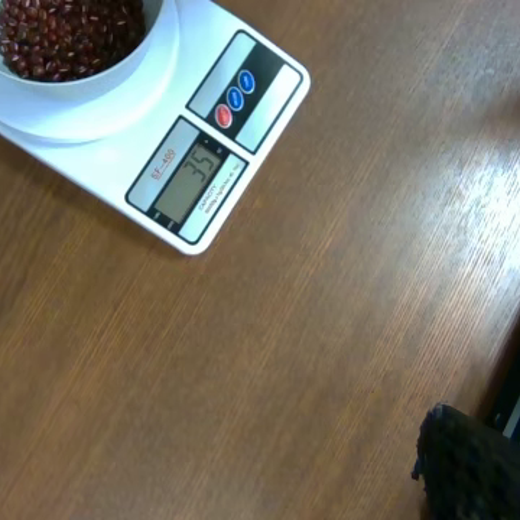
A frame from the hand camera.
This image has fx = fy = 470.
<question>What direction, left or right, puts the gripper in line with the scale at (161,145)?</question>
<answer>Left.</answer>
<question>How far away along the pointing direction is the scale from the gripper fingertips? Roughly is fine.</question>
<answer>Estimated 24 cm.</answer>
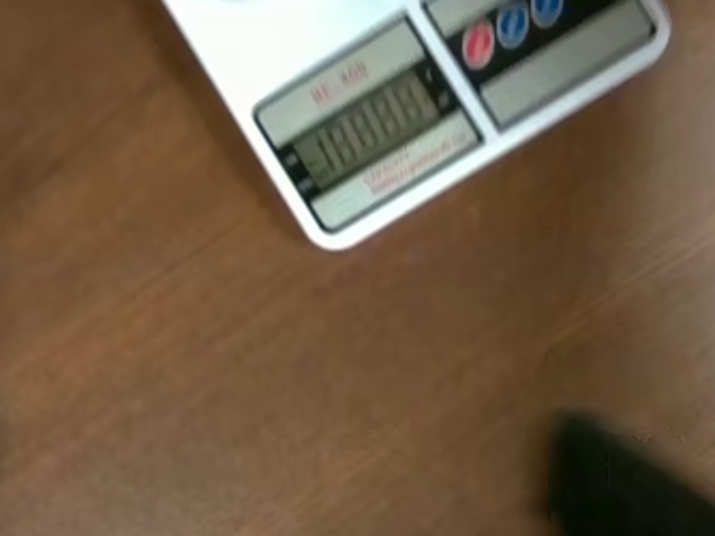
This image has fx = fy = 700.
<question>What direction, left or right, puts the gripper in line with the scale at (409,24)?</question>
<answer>Right.</answer>
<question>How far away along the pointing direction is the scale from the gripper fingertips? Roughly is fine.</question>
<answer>Estimated 18 cm.</answer>
